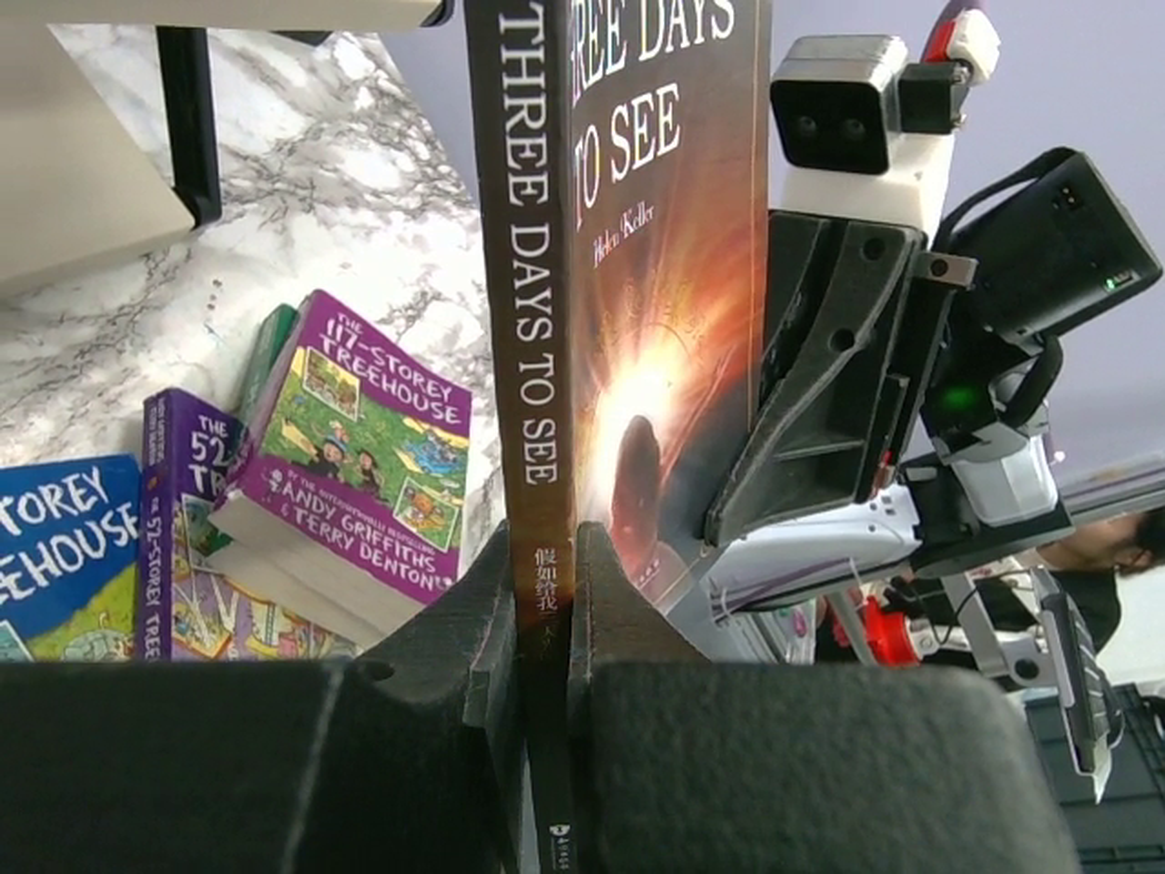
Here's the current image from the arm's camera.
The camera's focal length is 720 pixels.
the purple book seen at (354, 454)_width	132 mm
distance camera to the purple book seen at (354, 454)	396 mm
